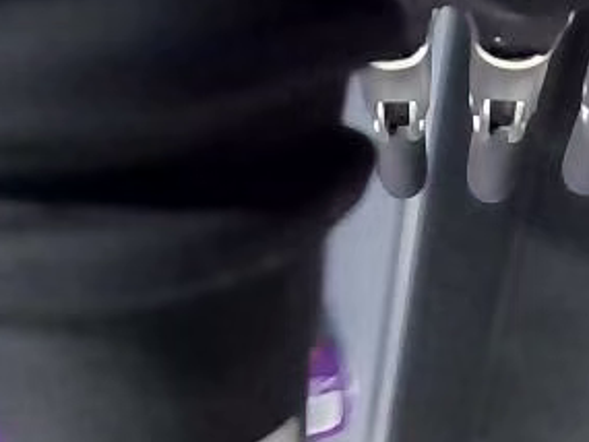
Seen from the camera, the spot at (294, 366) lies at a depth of 3 inches.
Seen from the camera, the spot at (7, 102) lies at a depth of 2 inches.
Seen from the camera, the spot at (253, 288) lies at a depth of 3 inches.
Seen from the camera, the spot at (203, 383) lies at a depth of 3 inches.
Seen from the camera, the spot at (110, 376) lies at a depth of 3 inches.
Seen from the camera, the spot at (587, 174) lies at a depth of 6 inches.
